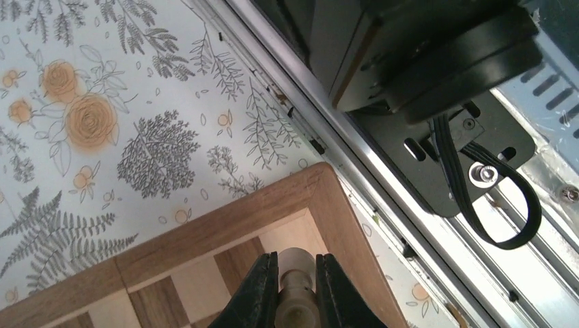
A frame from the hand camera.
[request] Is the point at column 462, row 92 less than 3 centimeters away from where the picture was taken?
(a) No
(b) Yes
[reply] a
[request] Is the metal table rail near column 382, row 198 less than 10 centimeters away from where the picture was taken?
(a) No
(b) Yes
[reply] a
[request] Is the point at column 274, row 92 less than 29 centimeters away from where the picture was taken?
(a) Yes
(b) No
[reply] a
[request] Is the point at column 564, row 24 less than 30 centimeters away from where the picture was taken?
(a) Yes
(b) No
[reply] a
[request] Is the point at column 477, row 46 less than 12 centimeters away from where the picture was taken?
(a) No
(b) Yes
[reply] b
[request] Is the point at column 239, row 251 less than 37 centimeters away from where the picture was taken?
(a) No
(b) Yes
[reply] b
